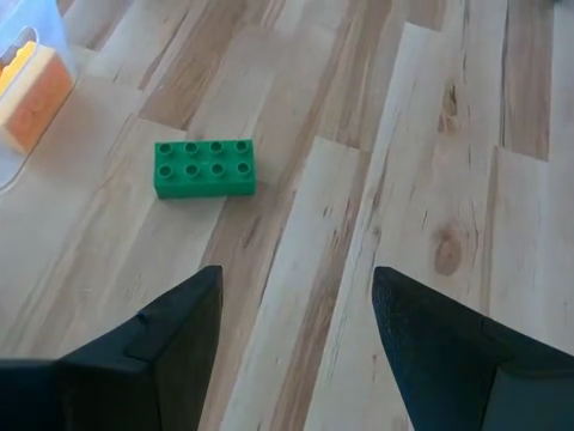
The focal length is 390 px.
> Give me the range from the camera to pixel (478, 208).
Maybe 11.1 in.
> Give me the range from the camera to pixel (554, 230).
Maybe 11.1 in.
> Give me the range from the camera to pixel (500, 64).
Maybe 13.4 in.
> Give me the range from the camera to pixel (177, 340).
Maybe 2.6 in.
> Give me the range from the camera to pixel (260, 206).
Maybe 10.3 in.
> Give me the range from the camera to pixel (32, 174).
Maybe 9.9 in.
